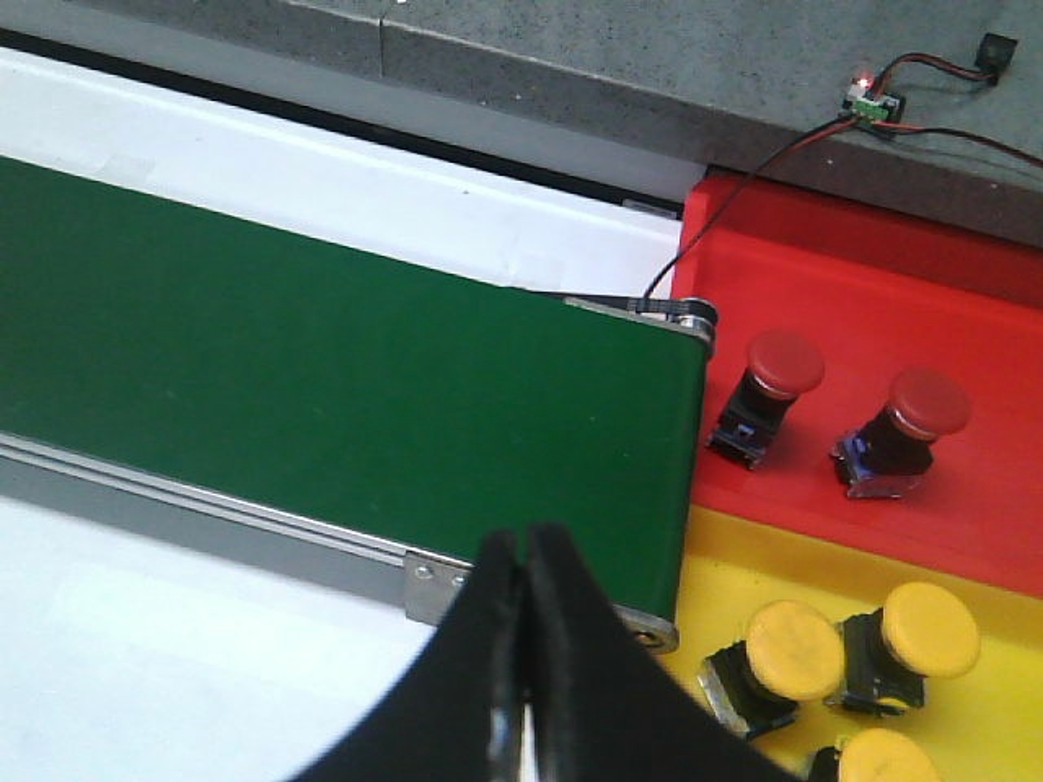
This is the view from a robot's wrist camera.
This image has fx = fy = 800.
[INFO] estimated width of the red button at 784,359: 3.6cm
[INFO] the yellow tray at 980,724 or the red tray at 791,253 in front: the yellow tray
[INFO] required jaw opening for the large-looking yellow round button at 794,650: 3.6cm
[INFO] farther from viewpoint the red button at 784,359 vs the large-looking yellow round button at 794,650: the red button
